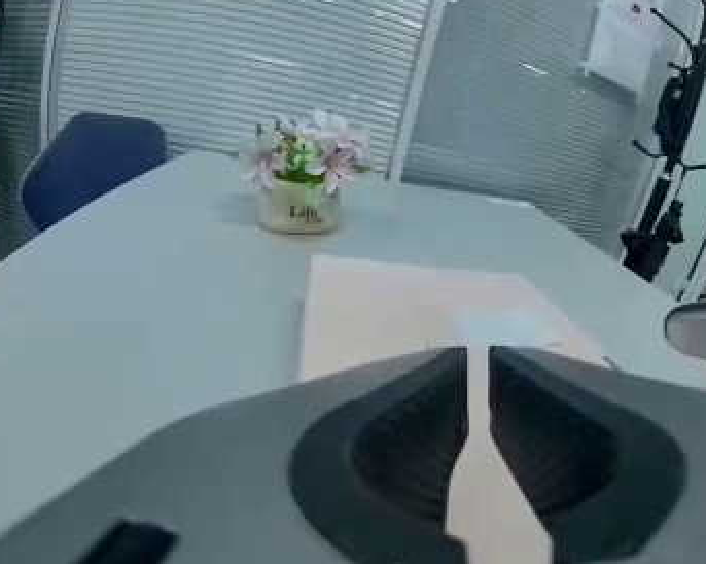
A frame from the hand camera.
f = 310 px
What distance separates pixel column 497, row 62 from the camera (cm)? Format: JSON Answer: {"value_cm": 63.9}
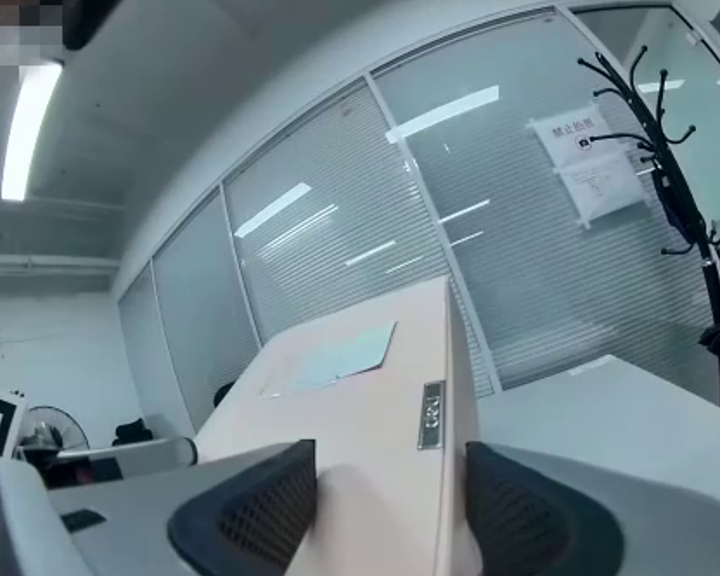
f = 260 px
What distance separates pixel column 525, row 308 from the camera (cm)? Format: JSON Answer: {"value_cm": 84.3}
